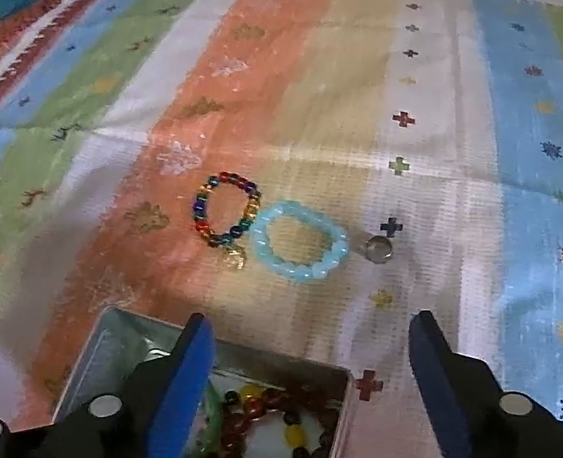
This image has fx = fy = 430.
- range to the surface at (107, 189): 356 millimetres
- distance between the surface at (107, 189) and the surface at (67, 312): 119 millimetres
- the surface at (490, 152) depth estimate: 330 millimetres
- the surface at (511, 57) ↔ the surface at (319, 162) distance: 275 millimetres
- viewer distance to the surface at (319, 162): 344 millimetres
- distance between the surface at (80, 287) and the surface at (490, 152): 352 millimetres
